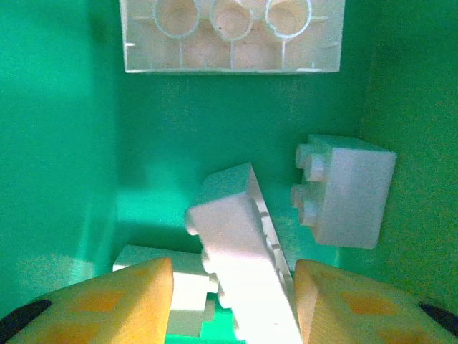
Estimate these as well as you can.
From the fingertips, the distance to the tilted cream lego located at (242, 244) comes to 0.014 m.
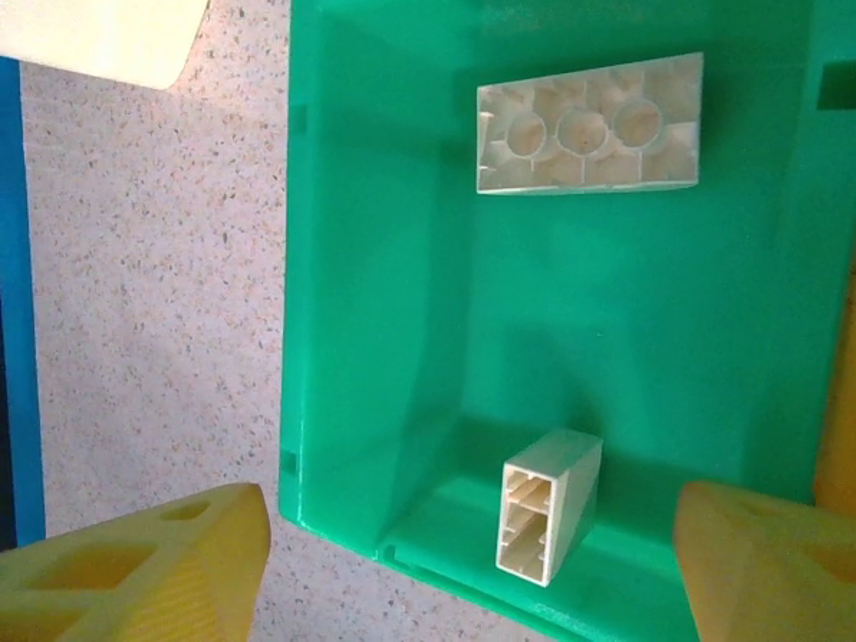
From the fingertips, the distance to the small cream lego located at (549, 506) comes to 0.064 m.
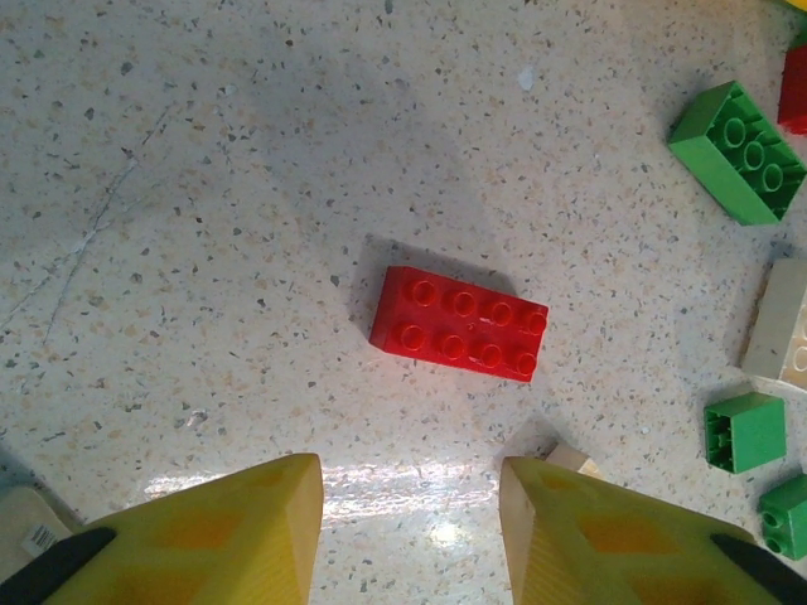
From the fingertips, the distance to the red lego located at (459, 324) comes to 0.095 m.
